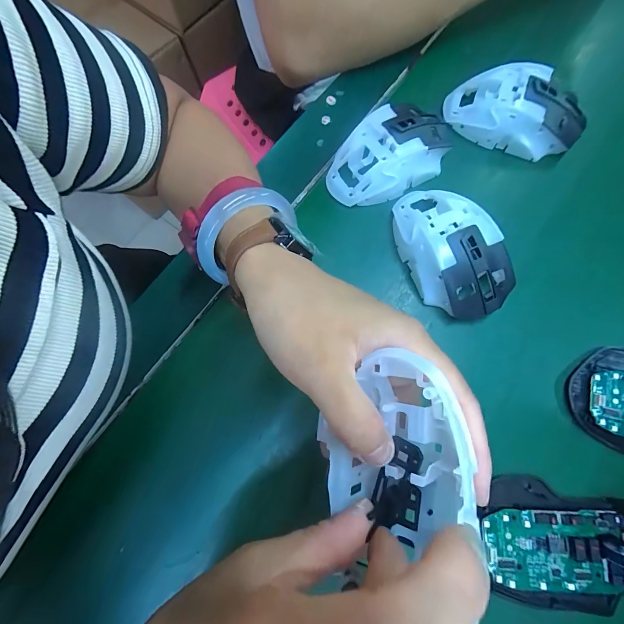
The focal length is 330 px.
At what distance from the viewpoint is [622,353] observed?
0.248 meters

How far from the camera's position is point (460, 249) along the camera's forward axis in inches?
9.46

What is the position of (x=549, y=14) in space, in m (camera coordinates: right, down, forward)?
(0.229, -0.287, 0.315)

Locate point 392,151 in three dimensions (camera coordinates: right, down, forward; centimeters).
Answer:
(6.5, -13.0, 26.5)

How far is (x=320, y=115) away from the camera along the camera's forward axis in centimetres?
31.5

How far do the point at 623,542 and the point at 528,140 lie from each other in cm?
30.5

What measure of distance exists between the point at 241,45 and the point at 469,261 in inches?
30.22

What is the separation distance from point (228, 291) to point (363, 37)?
26.5cm

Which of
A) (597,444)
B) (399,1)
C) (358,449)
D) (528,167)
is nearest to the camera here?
(358,449)

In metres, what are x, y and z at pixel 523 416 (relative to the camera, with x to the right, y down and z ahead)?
(0.159, 0.078, 0.246)

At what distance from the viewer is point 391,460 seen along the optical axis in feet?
0.489

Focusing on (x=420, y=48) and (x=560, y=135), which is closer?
(x=560, y=135)

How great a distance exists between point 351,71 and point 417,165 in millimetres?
136

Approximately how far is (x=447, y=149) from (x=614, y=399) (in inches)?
9.23

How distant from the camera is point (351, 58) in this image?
0.310 meters

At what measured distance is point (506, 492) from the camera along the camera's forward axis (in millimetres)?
228

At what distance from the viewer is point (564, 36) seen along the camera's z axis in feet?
1.088

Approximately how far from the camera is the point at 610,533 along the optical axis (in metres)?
0.211

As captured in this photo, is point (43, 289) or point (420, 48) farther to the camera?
point (420, 48)

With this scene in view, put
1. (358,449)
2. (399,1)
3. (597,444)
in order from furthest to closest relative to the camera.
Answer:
(399,1) > (597,444) > (358,449)

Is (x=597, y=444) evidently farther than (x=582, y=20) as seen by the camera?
No

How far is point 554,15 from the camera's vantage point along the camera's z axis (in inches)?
12.58

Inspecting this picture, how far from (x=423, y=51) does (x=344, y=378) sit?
36.4 centimetres
